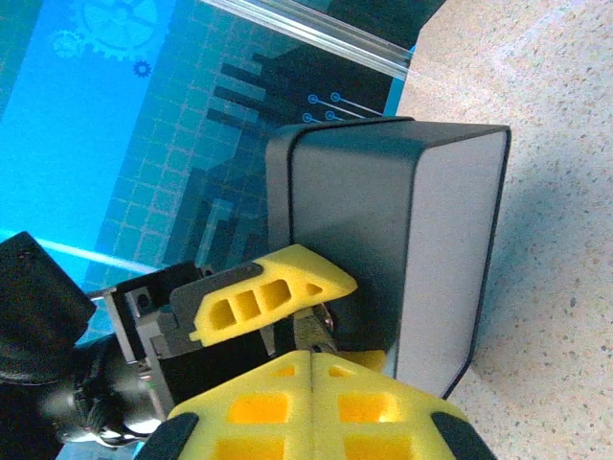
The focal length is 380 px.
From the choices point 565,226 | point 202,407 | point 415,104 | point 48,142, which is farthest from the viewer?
point 48,142

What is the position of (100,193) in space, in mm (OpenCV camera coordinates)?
(-351, -69, 629)

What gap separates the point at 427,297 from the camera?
0.164 metres

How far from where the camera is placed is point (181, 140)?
65.3 cm

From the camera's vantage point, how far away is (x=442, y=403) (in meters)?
0.066

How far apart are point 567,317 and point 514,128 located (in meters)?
0.165

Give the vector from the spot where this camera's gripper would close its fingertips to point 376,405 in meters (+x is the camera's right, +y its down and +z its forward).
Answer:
(0.012, -0.002, -0.021)

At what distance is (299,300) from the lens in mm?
143

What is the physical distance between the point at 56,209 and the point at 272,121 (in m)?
0.395

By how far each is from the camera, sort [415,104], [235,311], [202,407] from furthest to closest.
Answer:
[415,104] → [235,311] → [202,407]

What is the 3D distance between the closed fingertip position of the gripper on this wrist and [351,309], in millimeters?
72

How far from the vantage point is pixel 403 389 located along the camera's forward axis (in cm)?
7.1

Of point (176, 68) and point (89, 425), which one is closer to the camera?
point (89, 425)

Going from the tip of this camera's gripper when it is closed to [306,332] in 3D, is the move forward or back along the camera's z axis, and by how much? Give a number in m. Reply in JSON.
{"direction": "forward", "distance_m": 0.040}

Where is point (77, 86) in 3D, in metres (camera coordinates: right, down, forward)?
(-0.388, -0.247, 0.623)

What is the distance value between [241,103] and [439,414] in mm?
679

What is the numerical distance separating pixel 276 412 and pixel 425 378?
0.133m

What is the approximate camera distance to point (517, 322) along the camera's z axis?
9.44 inches

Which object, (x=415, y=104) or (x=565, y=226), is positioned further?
(x=415, y=104)

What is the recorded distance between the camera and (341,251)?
160mm

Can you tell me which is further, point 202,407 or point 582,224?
point 582,224

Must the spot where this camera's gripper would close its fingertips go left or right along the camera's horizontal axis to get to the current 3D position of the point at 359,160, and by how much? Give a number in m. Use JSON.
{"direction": "right", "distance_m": 0.019}

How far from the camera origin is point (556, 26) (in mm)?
290

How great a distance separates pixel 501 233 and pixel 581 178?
2.66 inches

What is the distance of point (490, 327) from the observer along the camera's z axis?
262 millimetres

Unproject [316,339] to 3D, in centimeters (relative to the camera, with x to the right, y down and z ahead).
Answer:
(0.3, 3.7, 13.2)

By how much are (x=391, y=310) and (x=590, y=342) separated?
12.2 centimetres
